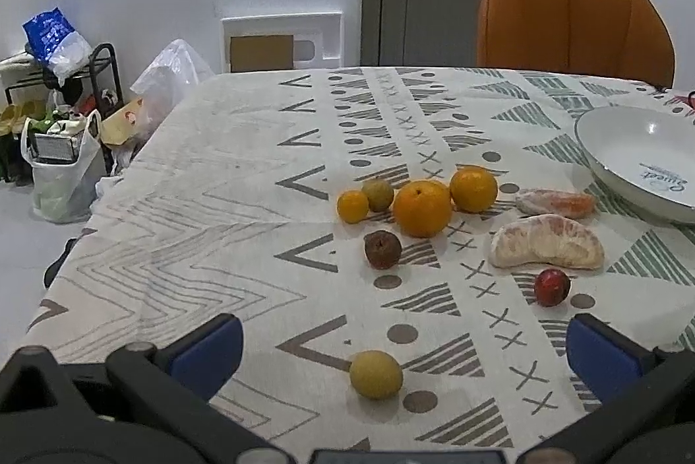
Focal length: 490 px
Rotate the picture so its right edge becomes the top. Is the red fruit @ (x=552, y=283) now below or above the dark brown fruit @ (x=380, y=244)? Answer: Above.
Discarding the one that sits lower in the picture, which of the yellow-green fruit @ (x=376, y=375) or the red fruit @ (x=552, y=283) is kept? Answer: The red fruit.
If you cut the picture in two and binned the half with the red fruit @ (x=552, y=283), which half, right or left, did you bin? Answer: Right.
